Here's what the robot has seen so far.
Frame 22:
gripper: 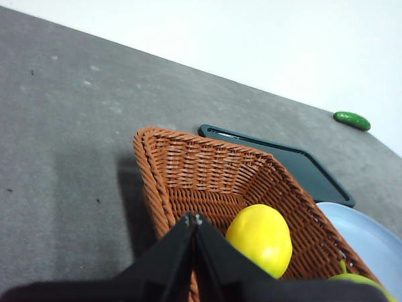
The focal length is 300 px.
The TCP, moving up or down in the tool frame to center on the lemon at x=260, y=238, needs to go 7.0 centimeters down.
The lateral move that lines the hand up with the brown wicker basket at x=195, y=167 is 0.2 centimeters to the right.
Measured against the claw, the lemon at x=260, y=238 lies right.
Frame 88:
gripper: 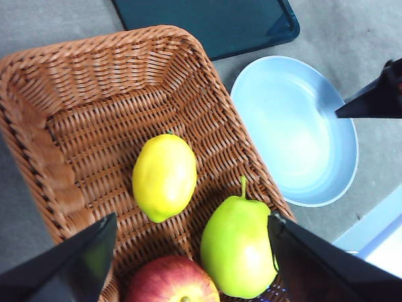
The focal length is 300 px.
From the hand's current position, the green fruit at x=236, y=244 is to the right.
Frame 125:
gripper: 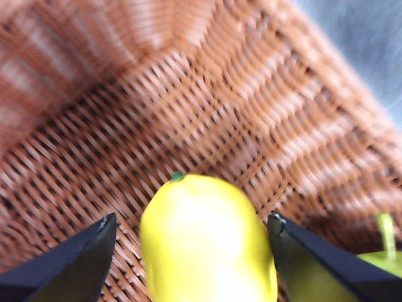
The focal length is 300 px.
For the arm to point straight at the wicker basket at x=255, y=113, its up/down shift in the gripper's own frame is 3.7 centimeters up.
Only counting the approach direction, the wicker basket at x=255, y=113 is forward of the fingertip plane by 5.5 centimeters.
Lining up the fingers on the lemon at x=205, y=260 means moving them 0.4 centimeters to the right and 0.2 centimeters down.
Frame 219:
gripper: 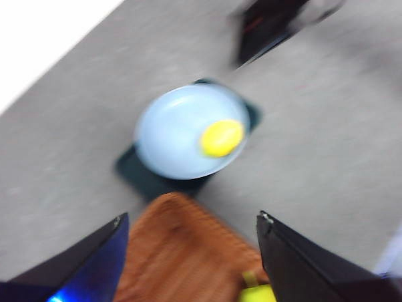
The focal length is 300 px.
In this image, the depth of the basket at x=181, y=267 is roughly 47.3 centimeters.
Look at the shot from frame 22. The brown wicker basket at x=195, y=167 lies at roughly 34.7 centimeters from the camera.
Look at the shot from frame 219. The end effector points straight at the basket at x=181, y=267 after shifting 1.9 centimeters to the left and 25.0 centimeters down.
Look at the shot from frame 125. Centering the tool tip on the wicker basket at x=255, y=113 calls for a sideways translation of 3.5 centimeters to the right.
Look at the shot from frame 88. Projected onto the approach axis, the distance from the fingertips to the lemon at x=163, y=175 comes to 11.7 centimeters.
